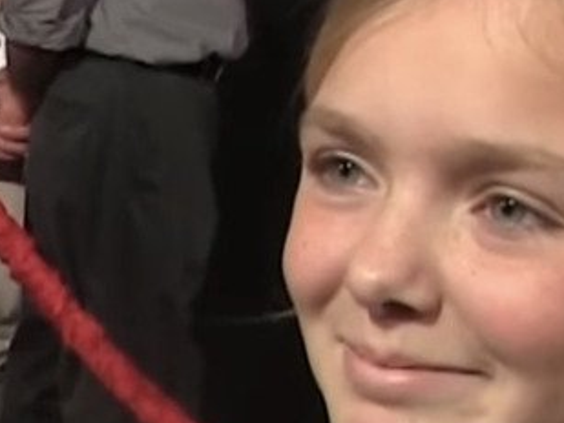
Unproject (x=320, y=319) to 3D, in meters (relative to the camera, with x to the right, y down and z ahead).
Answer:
(0.02, 0.06, 1.02)

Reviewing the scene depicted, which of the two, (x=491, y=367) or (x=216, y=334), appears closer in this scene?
(x=491, y=367)

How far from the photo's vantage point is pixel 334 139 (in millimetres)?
1030

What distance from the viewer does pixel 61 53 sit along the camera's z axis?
2.70m

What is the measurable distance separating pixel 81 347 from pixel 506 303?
58.9 inches

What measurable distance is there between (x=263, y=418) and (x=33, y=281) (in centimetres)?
122

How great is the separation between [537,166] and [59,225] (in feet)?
5.86

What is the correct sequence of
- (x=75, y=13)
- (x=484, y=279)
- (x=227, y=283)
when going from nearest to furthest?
(x=484, y=279)
(x=75, y=13)
(x=227, y=283)

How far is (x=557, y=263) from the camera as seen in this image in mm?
971

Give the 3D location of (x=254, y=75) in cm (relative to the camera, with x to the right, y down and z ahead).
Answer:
(-5, -23, 339)

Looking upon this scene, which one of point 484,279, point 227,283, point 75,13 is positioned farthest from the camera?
point 227,283

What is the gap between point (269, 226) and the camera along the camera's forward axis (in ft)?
11.4

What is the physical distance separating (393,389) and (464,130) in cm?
13

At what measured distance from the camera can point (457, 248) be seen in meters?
0.98

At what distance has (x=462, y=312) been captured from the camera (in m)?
0.96

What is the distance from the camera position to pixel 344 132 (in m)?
1.02

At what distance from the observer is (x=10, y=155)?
290 cm

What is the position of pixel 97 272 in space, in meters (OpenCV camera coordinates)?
(-0.25, 0.08, 2.74)

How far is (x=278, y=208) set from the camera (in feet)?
11.3

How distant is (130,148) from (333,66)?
1629mm

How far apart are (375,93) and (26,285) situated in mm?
1503

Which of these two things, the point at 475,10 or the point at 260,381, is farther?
the point at 260,381

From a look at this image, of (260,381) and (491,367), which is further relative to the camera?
(260,381)
